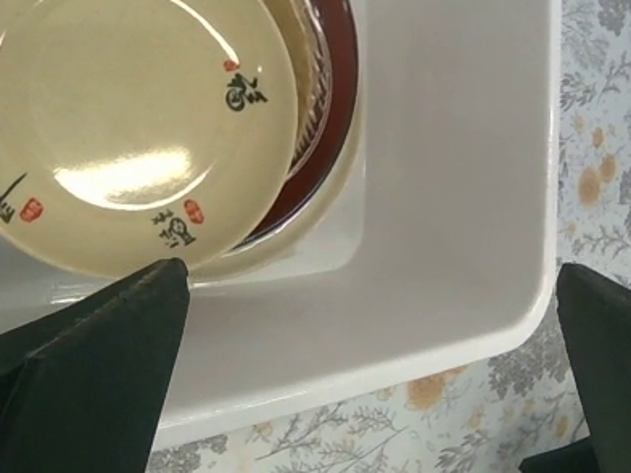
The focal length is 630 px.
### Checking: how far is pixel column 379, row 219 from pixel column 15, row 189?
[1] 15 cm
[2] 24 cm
2

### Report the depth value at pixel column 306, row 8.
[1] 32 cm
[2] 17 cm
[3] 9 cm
1

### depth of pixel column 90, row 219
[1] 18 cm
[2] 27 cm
2

